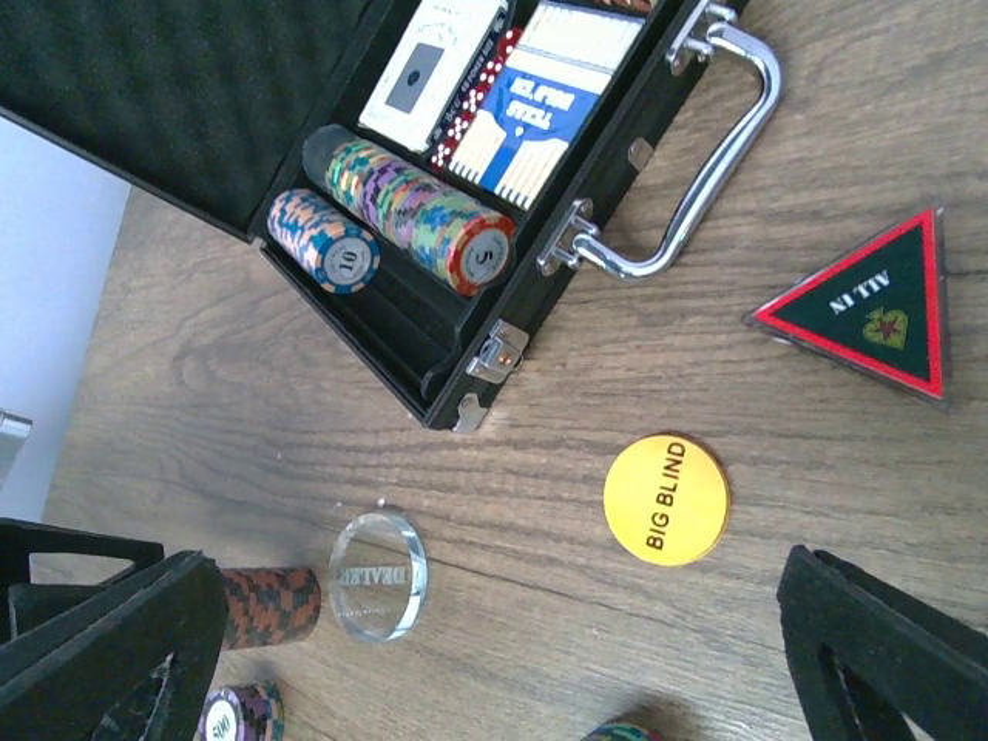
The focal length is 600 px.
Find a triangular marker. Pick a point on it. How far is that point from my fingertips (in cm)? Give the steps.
Where the fingertips would meet: at (500, 587), depth ≈ 9.5 cm
Triangular marker: at (869, 312), depth ≈ 19.0 cm
Forward = object depth - fingertip depth = 19.0 - 9.5 = 9.5 cm
Right of the fingertips ≈ 11.9 cm
Down from the fingertips ≈ -5.3 cm
Straight-line distance = √(forward² + right² + down²) = √(9.5² + 11.9² + (-5.3)²) = 16.1 cm
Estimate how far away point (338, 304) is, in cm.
34.2
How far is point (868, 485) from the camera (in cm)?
18.8
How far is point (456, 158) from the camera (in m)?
0.300
